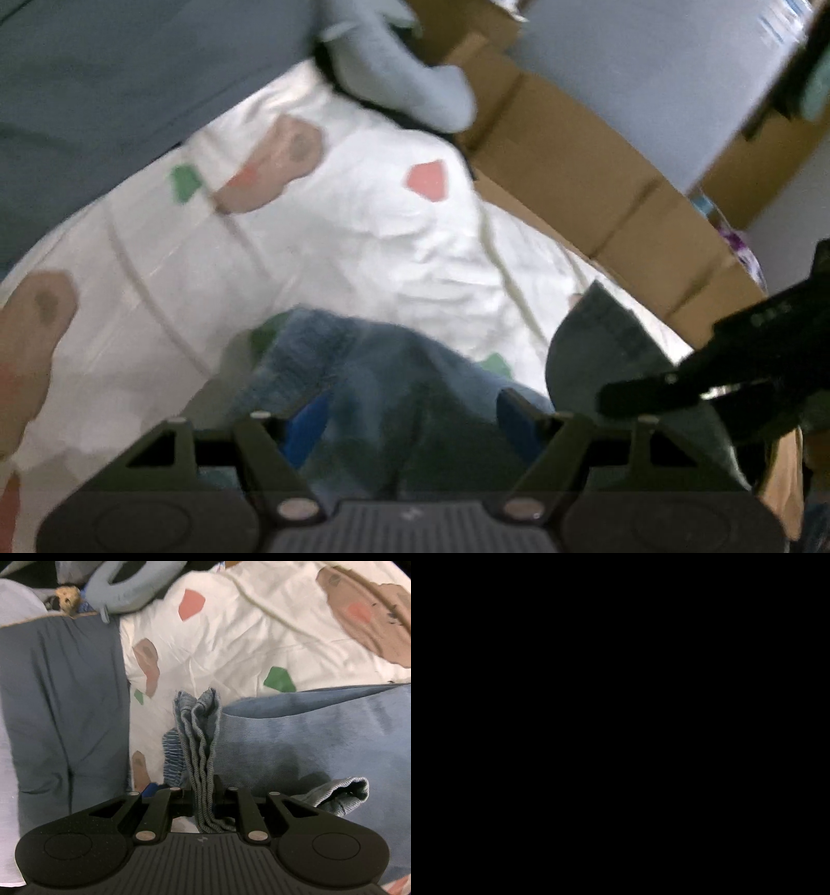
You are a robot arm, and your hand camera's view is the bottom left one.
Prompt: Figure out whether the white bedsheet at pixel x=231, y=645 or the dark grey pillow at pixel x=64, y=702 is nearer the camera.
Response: the white bedsheet

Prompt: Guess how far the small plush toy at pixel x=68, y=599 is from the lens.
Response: 34.7 centimetres

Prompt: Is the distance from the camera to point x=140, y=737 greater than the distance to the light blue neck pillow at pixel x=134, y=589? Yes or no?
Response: yes

